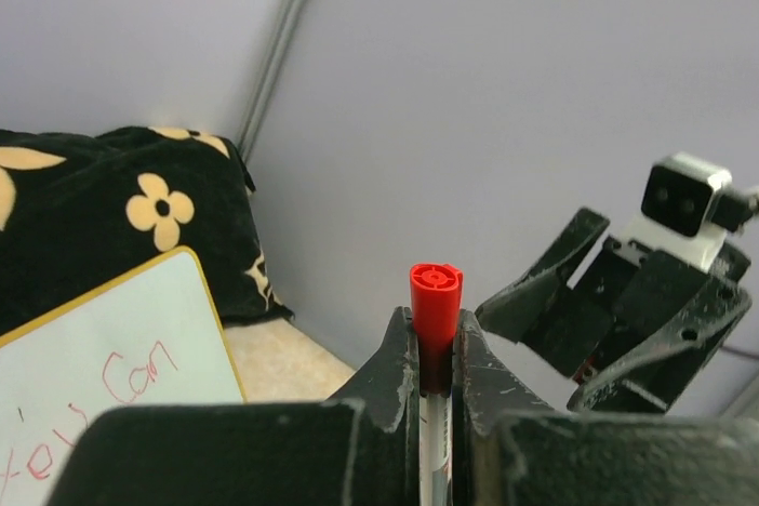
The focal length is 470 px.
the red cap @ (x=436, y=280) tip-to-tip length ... 1.3 inches.
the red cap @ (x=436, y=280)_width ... 0.4 inches.
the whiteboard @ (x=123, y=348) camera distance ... 17.2 inches.
